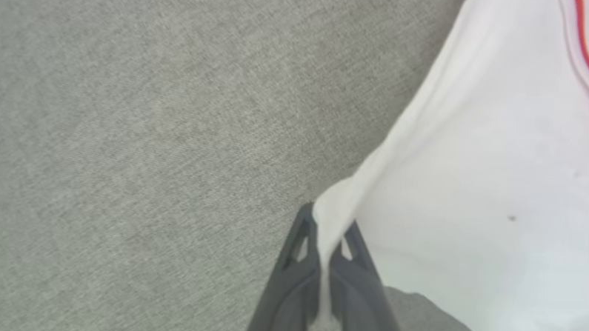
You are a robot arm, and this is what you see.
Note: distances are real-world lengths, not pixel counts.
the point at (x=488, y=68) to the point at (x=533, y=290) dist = 3.4 inches
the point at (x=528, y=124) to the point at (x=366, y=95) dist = 2.5 inches
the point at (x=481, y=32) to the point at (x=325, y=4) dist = 2.6 inches
